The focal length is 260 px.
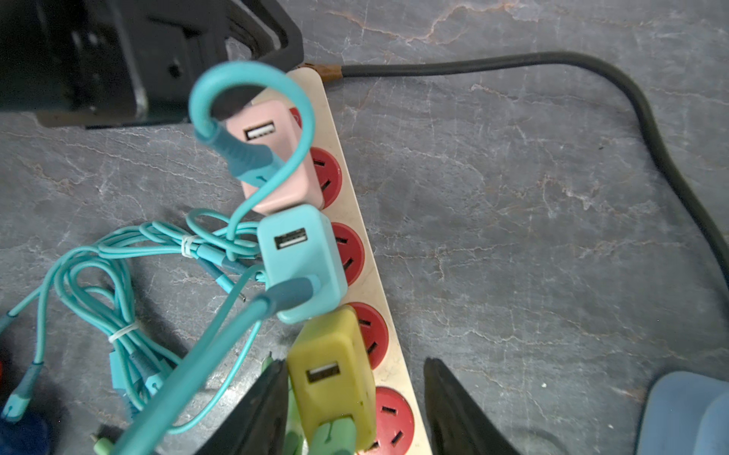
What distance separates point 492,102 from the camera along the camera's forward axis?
18.6cm

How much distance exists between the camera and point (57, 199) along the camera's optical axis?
18.5 cm

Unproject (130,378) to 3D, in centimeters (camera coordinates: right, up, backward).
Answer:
(-13.4, -8.4, -15.1)

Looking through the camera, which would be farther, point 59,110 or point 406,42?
point 406,42

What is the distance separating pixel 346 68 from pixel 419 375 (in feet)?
0.676

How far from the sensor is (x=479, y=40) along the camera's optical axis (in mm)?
191

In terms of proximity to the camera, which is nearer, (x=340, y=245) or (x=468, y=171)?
(x=340, y=245)

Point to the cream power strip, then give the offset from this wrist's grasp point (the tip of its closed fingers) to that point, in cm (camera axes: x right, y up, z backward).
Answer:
(371, 283), offset (0.8, 2.0, -5.2)

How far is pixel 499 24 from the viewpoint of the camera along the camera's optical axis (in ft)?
0.630

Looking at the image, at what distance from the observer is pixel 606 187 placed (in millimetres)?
179

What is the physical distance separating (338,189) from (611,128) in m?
0.202

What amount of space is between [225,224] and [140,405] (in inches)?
4.28

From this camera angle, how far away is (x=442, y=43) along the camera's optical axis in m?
0.191

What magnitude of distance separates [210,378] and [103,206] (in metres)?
0.139

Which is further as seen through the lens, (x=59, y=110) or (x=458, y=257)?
(x=458, y=257)

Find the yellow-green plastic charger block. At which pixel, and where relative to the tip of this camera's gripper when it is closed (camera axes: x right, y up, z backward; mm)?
[331,355], offset (-9, 9, 7)

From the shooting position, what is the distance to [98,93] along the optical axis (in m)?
0.068

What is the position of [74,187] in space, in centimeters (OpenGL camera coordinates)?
(-20.5, 2.6, -18.5)

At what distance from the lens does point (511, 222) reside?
178 millimetres
